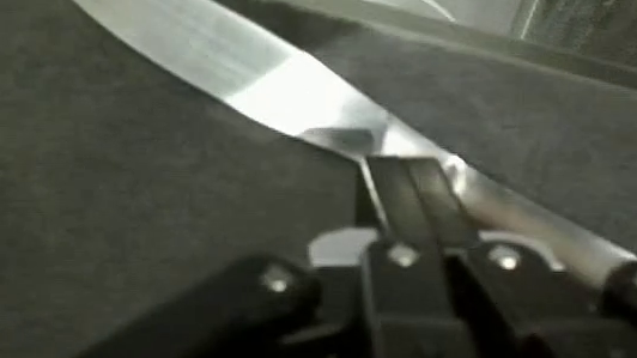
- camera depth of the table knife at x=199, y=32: 0.183 m.
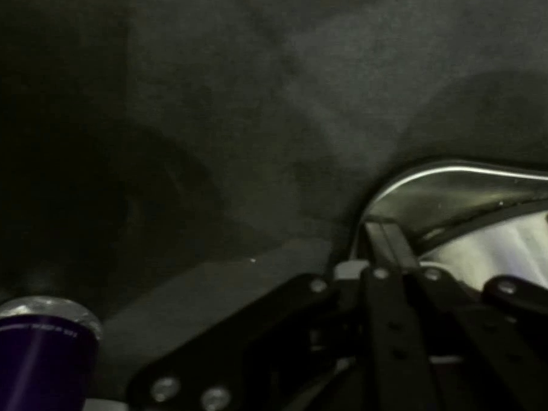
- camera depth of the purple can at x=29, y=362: 0.182 m.
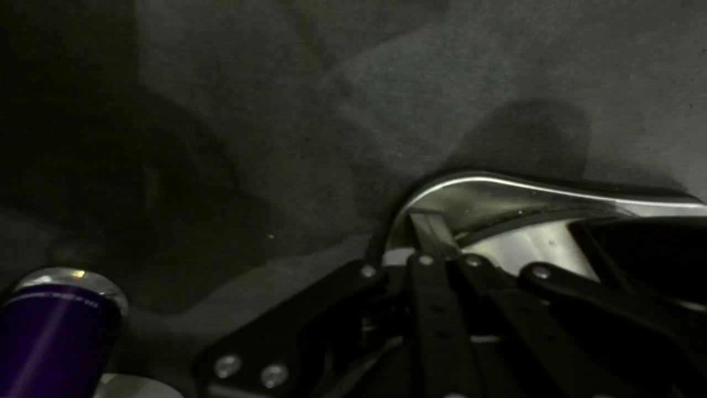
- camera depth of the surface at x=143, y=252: 0.182 m.
